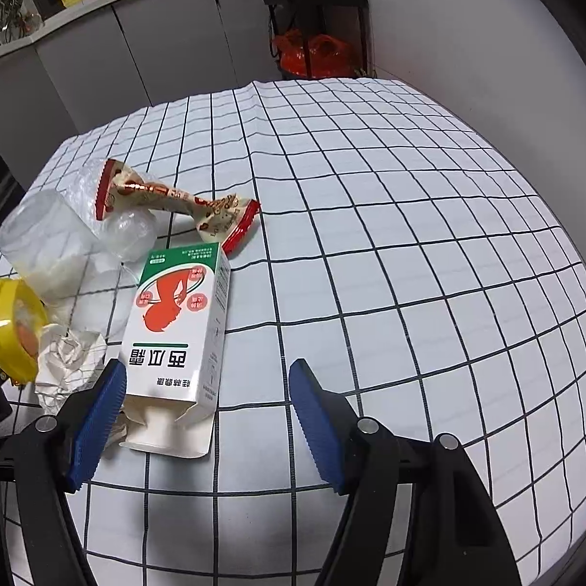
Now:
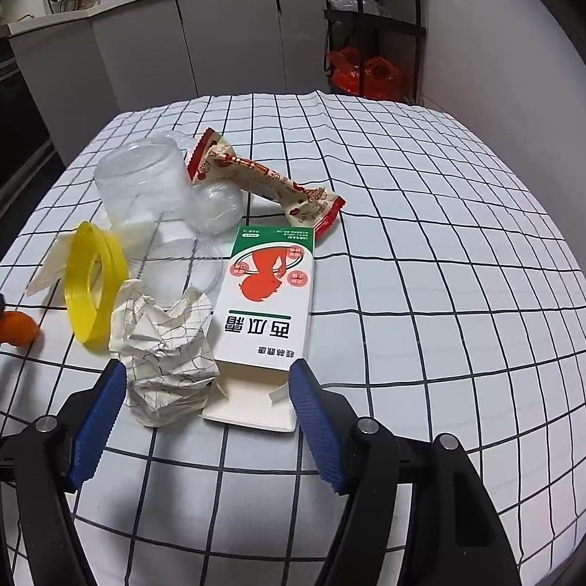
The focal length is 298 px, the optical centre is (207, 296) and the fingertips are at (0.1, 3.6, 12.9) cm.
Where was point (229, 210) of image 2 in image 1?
[139, 237]
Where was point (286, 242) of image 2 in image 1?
[189, 264]
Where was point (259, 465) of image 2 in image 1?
[179, 488]
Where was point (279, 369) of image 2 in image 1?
[176, 399]
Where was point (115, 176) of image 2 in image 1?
[11, 238]
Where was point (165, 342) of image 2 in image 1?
[63, 386]
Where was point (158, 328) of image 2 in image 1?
[65, 371]
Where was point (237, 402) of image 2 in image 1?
[153, 430]
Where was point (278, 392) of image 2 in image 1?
[183, 419]
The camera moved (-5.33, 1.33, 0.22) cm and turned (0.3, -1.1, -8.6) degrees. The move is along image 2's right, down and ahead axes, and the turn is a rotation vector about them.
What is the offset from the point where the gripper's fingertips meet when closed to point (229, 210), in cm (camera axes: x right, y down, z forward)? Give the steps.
Match in image 1: (139, 237)
Lens distortion: small
With the camera's turn undone = (139, 237) rotated by (-0.3, 1.1, 8.6) degrees = (154, 230)
Parallax in x = 154 - 229 = -75 px
Pixels from centre = 154 - 207 = -53 px
Depth = (focal length * move right - pixels from centre * move ahead) / parallax = (298 * (-5.33) - (-53) * 0.22) / (-75) = (-1588.34 - (-11.66)) / (-75) = -1576.68 / (-75) = 21.0 cm
Right of the camera ~ 1.6 cm
Down from the camera ~ -6.3 cm
From the fingertips = (right, down, depth) - fingertips = (1.6, -6.3, 21.0) - (0.1, 3.6, 12.9) = (1.5, -9.9, 8.1) cm
Between the fingers? no
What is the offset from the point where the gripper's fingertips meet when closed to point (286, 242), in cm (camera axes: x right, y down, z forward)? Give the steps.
Match in image 1: (189, 264)
Lens distortion: small
With the camera's turn undone = (189, 264) rotated by (-0.3, 1.1, 8.6) degrees = (200, 264)
Parallax in x = 200 - 286 = -86 px
Pixels from centre = 200 - 207 = -7 px
Depth = (focal length * move right - pixels from centre * move ahead) / parallax = (298 * (-5.33) - (-7) * 0.22) / (-86) = (-1588.34 - (-1.54)) / (-86) = -1586.8 / (-86) = 18.5 cm
Right of the camera ~ 5.1 cm
Down from the camera ~ -3.5 cm
From the fingertips = (right, down, depth) - fingertips = (5.1, -3.5, 18.5) - (0.1, 3.6, 12.9) = (5.0, -7.1, 5.6) cm
Between the fingers? no
